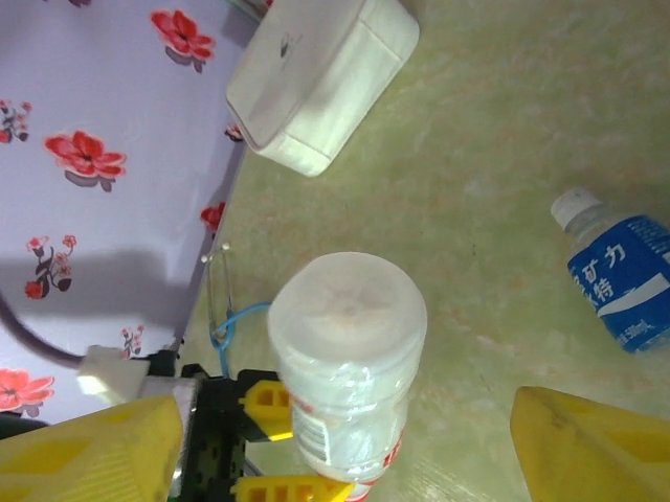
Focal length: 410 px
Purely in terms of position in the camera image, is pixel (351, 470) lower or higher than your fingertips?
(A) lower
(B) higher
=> A
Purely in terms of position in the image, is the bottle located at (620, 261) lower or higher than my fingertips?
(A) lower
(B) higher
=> B
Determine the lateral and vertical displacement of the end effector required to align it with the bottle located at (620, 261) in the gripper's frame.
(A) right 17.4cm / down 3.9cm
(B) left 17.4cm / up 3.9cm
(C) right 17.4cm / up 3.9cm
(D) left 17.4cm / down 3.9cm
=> A
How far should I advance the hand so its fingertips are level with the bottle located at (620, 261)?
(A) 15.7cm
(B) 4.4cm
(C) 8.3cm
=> A
